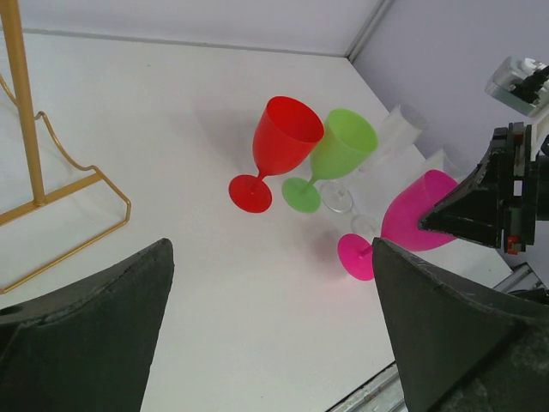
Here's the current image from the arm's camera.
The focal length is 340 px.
The z-distance from the camera to the spot at (232, 168) is 56.1 cm.
Along the camera's viewing axis, the spot at (212, 122) is 60.4 cm out.
A straight line from the spot at (190, 357) to the spot at (232, 168) would be 29.9 cm long.
Taking depth into account, the spot at (166, 120) and the spot at (220, 354) are 38.1 cm apart.
